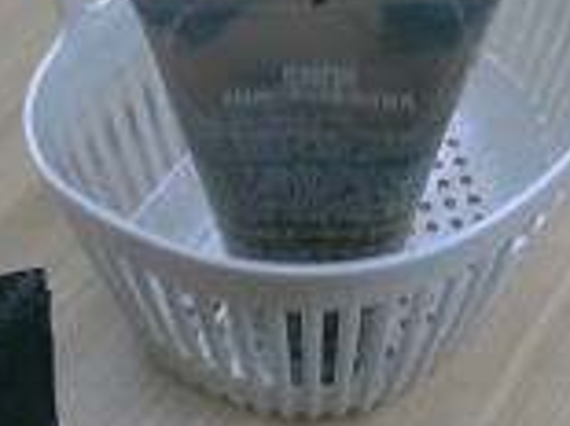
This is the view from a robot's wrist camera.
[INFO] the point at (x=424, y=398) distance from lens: 240 mm
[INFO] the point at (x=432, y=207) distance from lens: 277 mm
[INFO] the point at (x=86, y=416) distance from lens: 240 mm
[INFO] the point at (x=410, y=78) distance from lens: 146 mm
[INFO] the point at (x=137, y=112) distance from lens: 222 mm
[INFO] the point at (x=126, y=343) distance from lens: 254 mm
